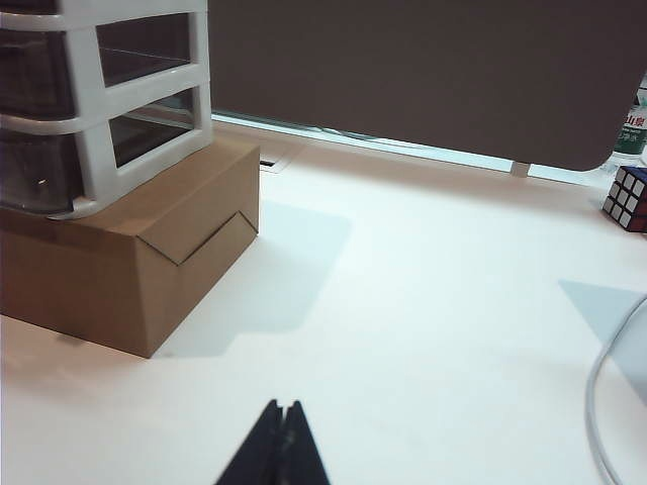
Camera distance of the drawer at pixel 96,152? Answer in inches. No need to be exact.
The camera is 10in from the drawer at pixel 96,152.
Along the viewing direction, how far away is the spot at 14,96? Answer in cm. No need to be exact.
Its depth is about 23cm.
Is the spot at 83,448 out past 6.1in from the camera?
yes
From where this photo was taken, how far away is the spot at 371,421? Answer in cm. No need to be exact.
Roughly 27cm from the viewpoint.
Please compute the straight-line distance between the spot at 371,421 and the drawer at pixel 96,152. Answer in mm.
They're about 220mm apart.
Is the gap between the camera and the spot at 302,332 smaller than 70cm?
yes
